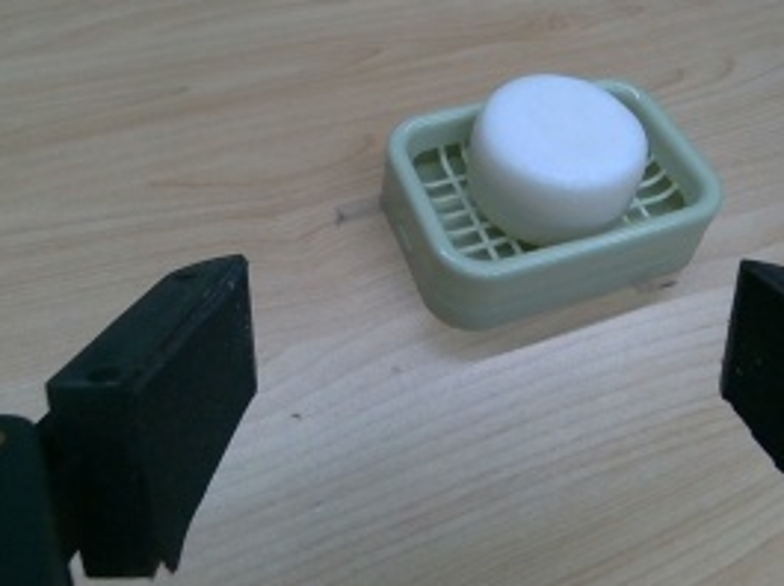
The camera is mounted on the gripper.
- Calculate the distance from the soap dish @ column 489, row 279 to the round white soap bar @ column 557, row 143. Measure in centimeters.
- 5.6 centimeters
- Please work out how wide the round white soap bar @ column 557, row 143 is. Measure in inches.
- 2.5 inches
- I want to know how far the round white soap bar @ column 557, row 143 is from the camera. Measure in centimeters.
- 23.1 centimeters
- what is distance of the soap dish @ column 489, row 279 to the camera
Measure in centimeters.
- 22.0 centimeters
